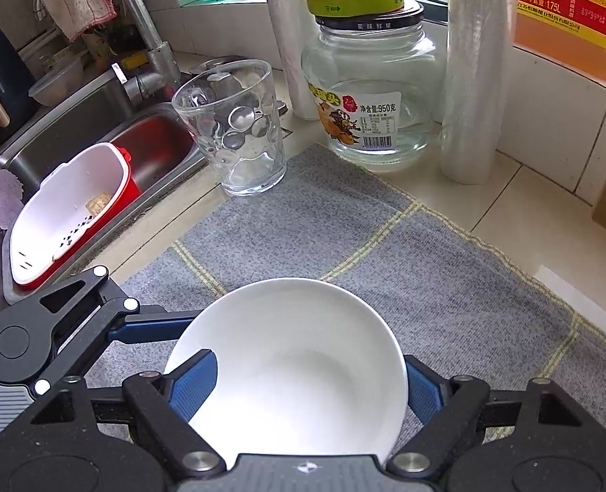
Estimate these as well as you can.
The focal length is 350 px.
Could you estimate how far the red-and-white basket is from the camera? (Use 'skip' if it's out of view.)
17.6 inches

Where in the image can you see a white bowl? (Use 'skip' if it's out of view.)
(300, 368)

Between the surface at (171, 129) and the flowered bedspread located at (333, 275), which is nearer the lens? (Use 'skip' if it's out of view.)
skip

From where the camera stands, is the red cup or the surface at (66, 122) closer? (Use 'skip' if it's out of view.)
skip

